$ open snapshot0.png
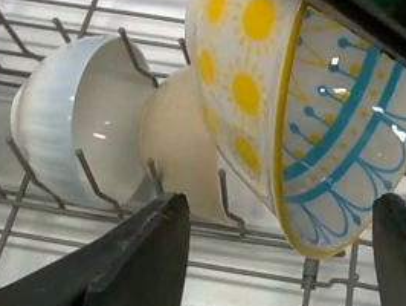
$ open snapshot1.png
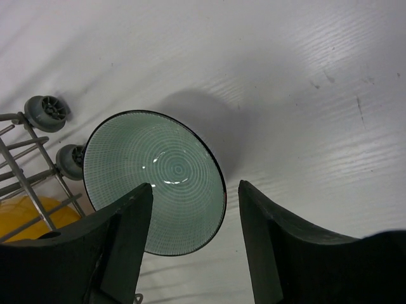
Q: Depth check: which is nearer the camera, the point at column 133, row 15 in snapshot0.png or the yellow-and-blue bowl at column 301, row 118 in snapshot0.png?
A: The yellow-and-blue bowl at column 301, row 118 in snapshot0.png
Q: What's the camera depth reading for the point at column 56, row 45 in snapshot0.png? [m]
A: Around 0.526 m
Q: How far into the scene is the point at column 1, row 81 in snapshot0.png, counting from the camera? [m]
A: Around 0.507 m
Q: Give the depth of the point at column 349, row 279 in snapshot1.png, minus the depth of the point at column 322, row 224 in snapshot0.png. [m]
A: -0.135 m
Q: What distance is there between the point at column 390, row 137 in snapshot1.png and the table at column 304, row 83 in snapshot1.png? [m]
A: Around 0.072 m
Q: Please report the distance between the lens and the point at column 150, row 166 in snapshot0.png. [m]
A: Around 0.374 m
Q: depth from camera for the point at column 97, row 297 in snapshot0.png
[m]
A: Around 0.091 m
